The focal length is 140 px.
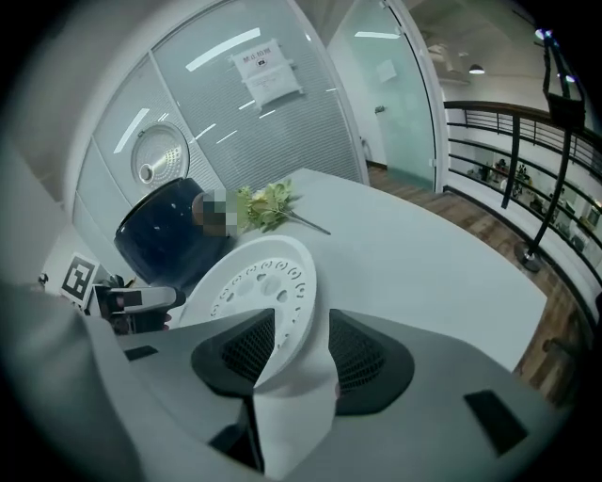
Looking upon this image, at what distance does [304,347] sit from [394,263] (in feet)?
0.459

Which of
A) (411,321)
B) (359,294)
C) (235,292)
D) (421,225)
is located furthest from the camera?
(235,292)

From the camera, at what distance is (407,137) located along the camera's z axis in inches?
45.62

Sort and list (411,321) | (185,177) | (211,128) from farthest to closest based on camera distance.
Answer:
(211,128) > (185,177) > (411,321)

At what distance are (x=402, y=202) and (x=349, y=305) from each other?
209 mm

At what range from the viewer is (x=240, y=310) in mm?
188

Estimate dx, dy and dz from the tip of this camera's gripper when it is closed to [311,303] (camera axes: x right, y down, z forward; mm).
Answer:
(18, 2, 10)

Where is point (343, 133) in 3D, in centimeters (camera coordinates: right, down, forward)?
(34.2, -81.9, 90.8)

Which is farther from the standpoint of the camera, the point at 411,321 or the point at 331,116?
the point at 331,116

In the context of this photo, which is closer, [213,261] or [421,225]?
[421,225]

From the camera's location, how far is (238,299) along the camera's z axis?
0.205 metres

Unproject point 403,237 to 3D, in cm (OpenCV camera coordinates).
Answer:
(14.5, -0.4, 17.1)

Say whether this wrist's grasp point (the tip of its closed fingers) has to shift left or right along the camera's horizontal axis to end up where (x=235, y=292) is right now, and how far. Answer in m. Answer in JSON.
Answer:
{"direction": "left", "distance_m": 0.100}

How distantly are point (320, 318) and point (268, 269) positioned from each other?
11.9 centimetres

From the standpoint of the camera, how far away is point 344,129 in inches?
35.05

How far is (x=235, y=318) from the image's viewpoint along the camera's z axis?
8.4 cm

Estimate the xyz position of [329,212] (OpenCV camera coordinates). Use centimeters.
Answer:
(6.6, -6.0, 29.8)

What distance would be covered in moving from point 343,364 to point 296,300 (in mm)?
91

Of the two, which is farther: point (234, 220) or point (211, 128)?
point (211, 128)

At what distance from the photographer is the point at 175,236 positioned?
0.760 ft

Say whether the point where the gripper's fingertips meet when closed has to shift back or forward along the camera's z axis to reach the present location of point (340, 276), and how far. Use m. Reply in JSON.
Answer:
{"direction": "forward", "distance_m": 0.066}

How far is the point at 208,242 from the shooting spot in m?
0.292

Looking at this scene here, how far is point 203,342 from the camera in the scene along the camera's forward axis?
0.171 ft

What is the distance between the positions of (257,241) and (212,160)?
42.91 inches

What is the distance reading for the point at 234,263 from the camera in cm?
25.0

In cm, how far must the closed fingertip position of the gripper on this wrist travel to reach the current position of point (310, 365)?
6.8

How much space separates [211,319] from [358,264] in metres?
0.244
